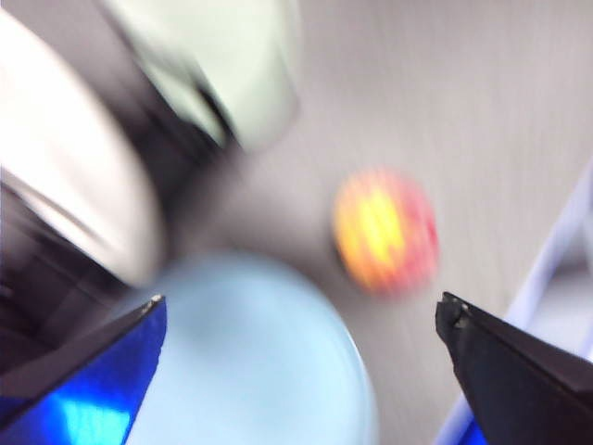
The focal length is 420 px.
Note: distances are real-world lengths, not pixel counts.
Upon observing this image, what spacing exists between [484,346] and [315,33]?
43.3 cm

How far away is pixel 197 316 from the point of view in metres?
0.344

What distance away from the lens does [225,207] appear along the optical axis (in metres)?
0.396

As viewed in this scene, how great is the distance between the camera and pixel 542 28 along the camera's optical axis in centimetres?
42.4

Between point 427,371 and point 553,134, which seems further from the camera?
point 553,134

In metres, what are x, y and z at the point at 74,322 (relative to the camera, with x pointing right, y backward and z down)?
(-0.193, -0.356, 0.084)

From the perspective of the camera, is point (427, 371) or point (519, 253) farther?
point (519, 253)

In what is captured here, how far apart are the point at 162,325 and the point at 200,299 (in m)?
0.243

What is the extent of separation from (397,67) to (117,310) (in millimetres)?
353

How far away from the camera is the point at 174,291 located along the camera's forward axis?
358 mm

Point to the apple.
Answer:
(384, 231)

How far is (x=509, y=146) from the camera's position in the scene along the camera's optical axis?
1.260ft

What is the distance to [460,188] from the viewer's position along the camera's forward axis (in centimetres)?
37.7

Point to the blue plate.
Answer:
(260,362)

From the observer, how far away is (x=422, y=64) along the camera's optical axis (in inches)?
17.03

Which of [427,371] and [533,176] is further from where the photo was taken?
[533,176]

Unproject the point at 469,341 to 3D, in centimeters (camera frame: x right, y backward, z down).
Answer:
(4.0, -10.1, 2.8)

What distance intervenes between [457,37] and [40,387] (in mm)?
474

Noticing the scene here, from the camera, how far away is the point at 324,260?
36.5cm
